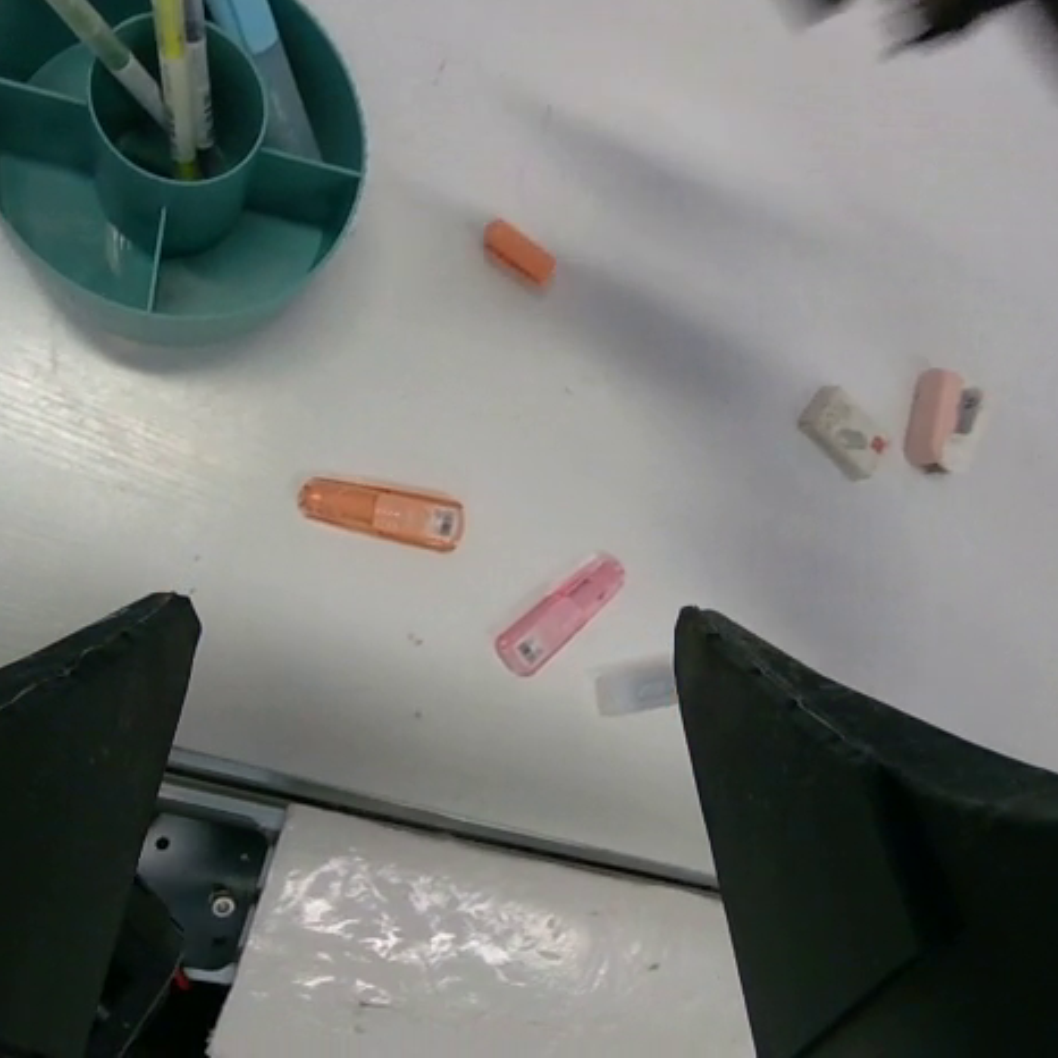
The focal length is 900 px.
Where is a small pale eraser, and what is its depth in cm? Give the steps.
Position in the image: (836, 423)
Edge pixels: (812, 400), (878, 466)
Size in the image = sqrt((878 - 812)^2 + (466 - 400)^2) = 93 px
Physical size: about 6.0 cm
Distance from the camera = focal length * physical size / size in the image = 900 * 6.0 / 93 = 58.1 cm
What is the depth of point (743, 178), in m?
0.538
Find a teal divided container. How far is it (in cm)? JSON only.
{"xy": [60, 160], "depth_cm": 37.2}
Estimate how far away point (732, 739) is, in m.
0.117
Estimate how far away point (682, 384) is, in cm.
52.4
